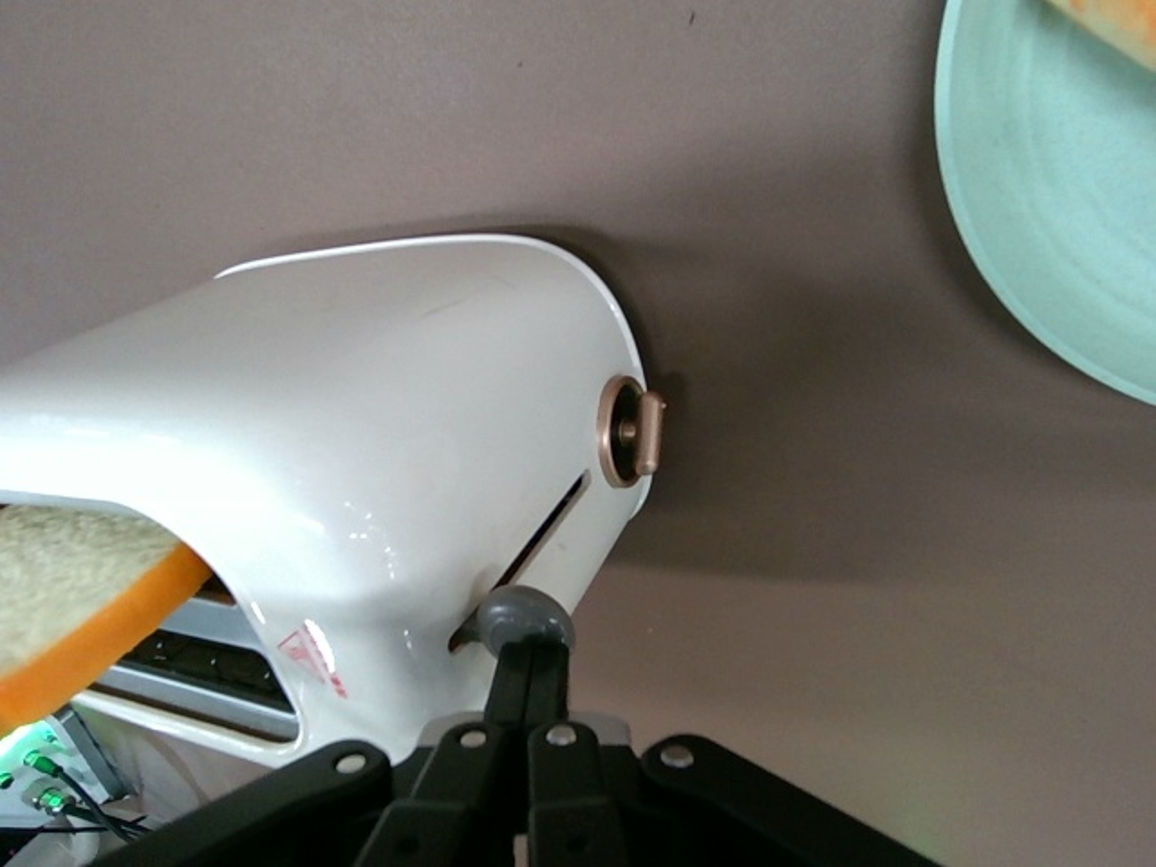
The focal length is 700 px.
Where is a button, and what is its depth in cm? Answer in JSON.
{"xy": [515, 620], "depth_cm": 15.6}
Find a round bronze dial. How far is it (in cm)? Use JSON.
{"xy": [633, 434], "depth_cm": 24.6}
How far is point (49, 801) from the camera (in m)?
0.812
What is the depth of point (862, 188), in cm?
21.6
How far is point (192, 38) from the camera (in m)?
0.285
